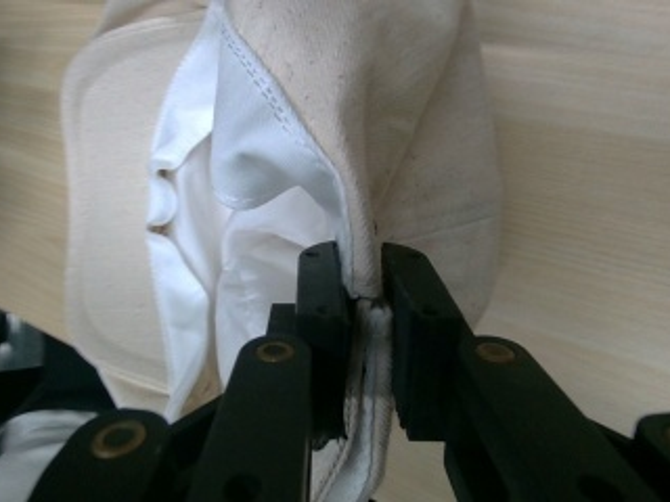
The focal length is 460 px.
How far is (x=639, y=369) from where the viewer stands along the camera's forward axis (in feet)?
0.57

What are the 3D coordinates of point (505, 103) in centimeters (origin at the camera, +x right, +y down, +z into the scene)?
(6.8, -5.9, 18.3)

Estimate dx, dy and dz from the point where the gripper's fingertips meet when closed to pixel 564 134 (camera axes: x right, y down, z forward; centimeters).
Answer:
(8.2, -5.1, 6.3)

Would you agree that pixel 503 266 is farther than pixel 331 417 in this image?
Yes

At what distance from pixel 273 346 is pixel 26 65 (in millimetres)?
327

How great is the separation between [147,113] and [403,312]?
0.22 metres

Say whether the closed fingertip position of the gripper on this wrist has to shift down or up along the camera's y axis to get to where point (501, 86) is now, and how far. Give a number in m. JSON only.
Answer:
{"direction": "up", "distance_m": 0.072}

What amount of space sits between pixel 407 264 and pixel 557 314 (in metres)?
0.12

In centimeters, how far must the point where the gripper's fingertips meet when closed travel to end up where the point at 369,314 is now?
2.5

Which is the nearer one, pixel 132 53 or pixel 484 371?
pixel 484 371

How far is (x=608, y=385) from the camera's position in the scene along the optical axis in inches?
7.08

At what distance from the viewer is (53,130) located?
0.29m

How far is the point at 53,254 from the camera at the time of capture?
11.89 inches

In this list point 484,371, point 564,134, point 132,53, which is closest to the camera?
point 484,371

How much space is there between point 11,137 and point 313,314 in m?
0.33

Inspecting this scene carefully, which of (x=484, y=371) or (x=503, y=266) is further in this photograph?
(x=503, y=266)

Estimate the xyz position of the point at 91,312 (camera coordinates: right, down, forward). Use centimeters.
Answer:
(-15.5, 3.9, 28.3)

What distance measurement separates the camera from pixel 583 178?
0.17 meters

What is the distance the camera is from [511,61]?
0.18 metres

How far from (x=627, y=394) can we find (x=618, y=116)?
0.10 metres

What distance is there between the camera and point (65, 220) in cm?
29.3

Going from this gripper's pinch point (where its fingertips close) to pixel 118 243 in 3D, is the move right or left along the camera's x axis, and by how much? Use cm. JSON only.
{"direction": "left", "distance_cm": 13.4}

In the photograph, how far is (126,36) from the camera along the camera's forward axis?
0.24 metres

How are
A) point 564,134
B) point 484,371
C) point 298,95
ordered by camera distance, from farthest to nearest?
point 564,134 > point 298,95 > point 484,371

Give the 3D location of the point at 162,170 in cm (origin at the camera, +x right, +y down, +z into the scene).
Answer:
(-9.0, -4.2, 23.3)

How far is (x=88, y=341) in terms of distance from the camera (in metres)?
0.28

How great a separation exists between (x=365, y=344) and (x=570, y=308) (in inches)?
5.06
